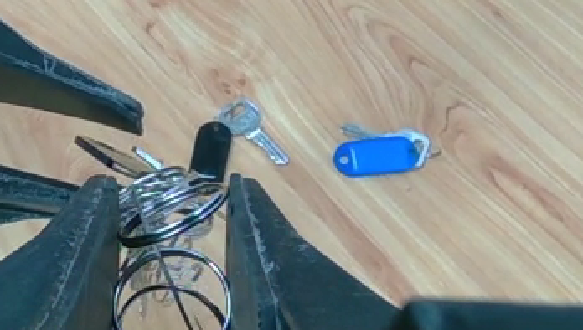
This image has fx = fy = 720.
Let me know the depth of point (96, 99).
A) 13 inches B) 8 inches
B
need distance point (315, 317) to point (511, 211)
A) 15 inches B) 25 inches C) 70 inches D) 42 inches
A
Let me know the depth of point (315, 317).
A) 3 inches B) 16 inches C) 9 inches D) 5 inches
A
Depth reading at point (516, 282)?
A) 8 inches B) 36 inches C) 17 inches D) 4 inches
C
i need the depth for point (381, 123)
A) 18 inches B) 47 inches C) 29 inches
A
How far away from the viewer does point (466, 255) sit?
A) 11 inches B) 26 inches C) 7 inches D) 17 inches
D
